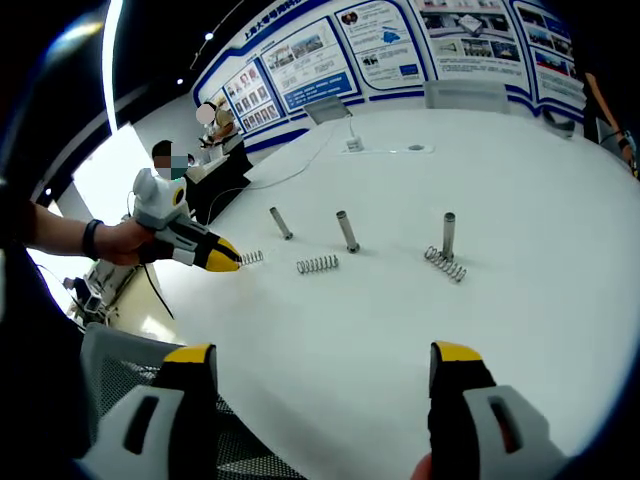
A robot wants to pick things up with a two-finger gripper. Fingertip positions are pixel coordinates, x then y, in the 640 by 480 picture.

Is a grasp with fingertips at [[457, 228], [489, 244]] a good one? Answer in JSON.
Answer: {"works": false, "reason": "slips"}

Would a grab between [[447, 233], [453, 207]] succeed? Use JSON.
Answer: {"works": false, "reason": "finger_hits_object"}

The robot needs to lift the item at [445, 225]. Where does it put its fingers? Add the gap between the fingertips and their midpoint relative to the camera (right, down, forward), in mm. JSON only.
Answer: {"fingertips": [[431, 232], [465, 247]], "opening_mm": 42, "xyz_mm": [129, -8, 191]}

